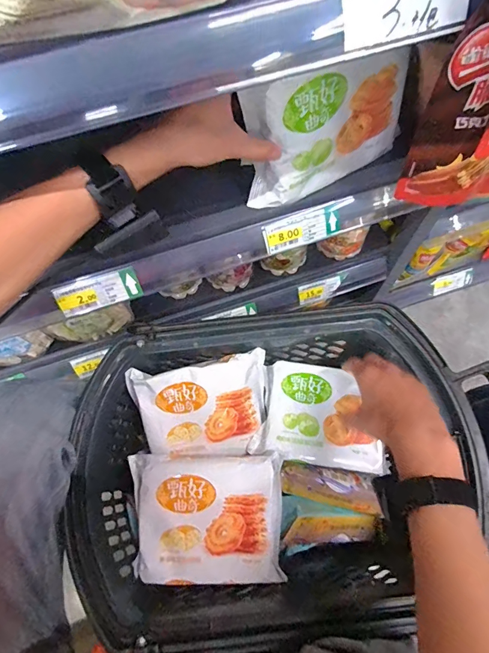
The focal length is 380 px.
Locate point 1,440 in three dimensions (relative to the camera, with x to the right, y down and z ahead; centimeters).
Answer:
(-23.4, 10.9, 36.1)

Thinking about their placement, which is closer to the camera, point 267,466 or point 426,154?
point 426,154

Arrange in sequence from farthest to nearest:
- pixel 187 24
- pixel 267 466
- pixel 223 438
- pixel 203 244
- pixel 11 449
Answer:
pixel 223 438 → pixel 267 466 → pixel 203 244 → pixel 11 449 → pixel 187 24

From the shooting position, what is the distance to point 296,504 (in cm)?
52.8

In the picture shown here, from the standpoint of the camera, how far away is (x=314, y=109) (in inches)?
14.38

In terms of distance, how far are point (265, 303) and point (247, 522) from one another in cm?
33.0

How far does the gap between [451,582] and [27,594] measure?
41.7cm

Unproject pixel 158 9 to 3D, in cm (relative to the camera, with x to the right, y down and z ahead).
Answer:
(-5.1, -19.1, 22.6)

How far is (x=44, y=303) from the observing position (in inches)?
16.80

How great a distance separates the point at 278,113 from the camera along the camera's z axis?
355 mm

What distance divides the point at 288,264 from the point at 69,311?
13.15 inches

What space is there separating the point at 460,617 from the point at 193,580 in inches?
12.83

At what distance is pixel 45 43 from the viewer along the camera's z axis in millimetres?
224

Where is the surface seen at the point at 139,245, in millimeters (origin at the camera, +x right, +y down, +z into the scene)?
(-119, -92, 425)

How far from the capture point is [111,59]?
235 mm

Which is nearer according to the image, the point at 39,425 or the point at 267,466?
the point at 39,425

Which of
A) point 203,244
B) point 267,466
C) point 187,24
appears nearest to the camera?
point 187,24

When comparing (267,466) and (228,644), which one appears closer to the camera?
(228,644)

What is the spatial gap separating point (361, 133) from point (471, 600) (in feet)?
1.440

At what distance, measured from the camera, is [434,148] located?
1.187 feet

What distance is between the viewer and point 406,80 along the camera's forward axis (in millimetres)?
404

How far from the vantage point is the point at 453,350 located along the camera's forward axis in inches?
34.67

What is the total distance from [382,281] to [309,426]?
1.010 ft
